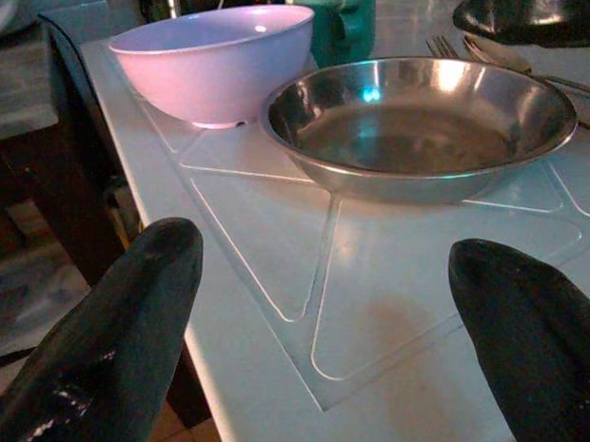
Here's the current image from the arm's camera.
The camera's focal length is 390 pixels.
Input: Could you estimate how far the surface at (302, 14) is from the camera?
Options: 27.9 centimetres | 8.3 centimetres | 15.2 centimetres | 51.3 centimetres
Output: 27.9 centimetres
Input: Estimate how far from the lens the surface at (349, 48) is.
Options: 240.7 centimetres | 122.0 centimetres | 31.3 centimetres | 61.8 centimetres
Output: 31.3 centimetres
Input: For this image, is the surface at (439, 43) less than 30 centimetres away from the camera?
Options: No | Yes
Output: No
Input: depth from camera for the surface at (431, 254)
Options: 51.7 centimetres | 34.6 centimetres | 23.1 centimetres | 15.5 centimetres
Output: 15.5 centimetres
Input: Camera distance of the surface at (343, 84)?
Options: 26.0 centimetres | 44.3 centimetres
Output: 26.0 centimetres
Input: Pick the farther one: the surface at (10, 319) or the surface at (509, 275).
Options: the surface at (509, 275) | the surface at (10, 319)
Output: the surface at (10, 319)
